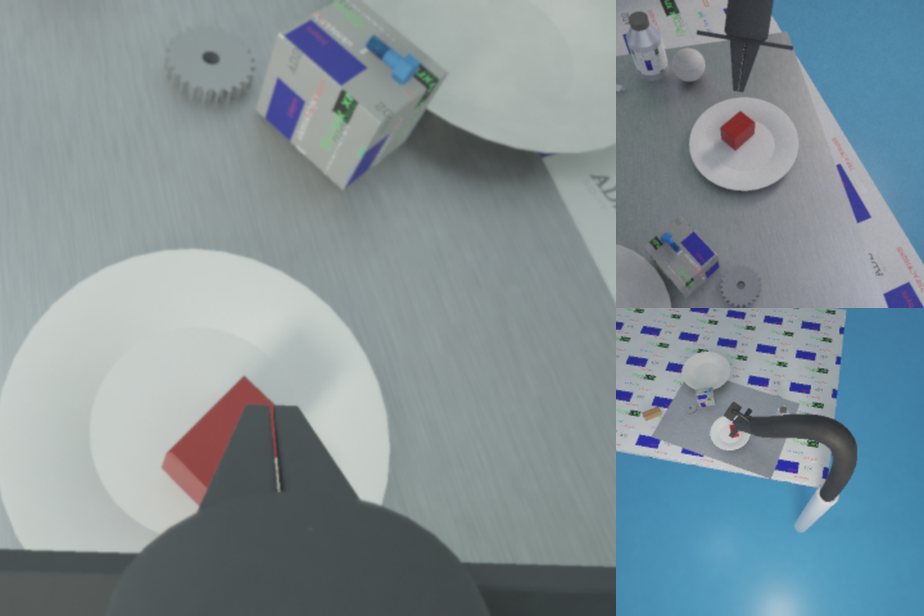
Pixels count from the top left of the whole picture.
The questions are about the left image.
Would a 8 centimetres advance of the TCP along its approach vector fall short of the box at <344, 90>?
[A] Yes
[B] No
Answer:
A
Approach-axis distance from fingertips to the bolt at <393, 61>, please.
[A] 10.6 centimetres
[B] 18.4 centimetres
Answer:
B
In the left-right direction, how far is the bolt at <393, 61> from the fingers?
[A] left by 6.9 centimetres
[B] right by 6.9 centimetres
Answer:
B
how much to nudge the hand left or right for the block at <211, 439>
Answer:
Left by 2.0 centimetres.
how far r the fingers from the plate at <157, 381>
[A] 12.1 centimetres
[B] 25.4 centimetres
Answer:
A
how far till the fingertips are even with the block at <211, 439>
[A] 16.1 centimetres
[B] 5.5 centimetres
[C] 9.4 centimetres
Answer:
B
